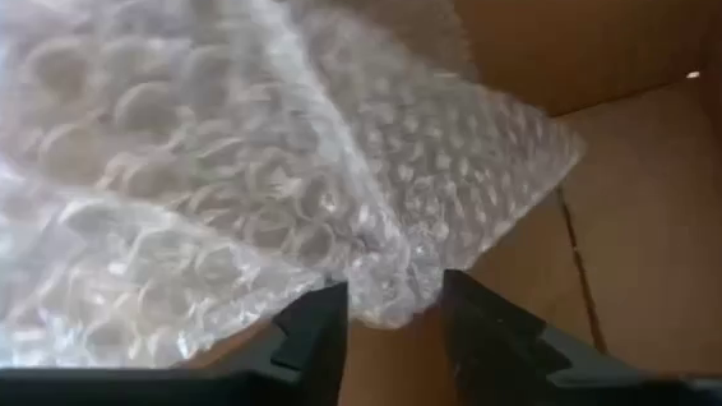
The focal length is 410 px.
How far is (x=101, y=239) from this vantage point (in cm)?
15.2

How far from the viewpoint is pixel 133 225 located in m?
0.15

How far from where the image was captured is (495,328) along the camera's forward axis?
0.239 ft

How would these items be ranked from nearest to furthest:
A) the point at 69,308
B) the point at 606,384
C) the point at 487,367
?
the point at 606,384 < the point at 487,367 < the point at 69,308

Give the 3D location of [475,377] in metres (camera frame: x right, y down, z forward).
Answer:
(0.023, 0.034, 0.081)

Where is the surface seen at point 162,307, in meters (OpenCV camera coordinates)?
(-0.076, 0.040, 0.156)

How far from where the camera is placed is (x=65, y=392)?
0.111 feet

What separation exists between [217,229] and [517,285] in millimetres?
348

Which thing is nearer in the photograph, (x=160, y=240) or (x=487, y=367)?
(x=487, y=367)

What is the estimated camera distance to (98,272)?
152mm

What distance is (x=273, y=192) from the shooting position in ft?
0.52

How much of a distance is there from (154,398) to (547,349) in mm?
56

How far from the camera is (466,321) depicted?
8.4cm

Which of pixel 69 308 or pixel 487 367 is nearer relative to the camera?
pixel 487 367

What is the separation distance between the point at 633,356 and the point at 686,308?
62 millimetres

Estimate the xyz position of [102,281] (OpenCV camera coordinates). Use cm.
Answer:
(-9.7, 3.0, 15.2)

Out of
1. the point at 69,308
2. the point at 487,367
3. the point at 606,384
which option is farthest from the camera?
the point at 69,308

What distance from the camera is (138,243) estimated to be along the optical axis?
0.505 ft

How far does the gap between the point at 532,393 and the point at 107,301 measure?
0.496 ft

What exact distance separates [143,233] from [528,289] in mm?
370

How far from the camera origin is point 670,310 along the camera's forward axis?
367mm

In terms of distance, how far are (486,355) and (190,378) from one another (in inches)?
2.25
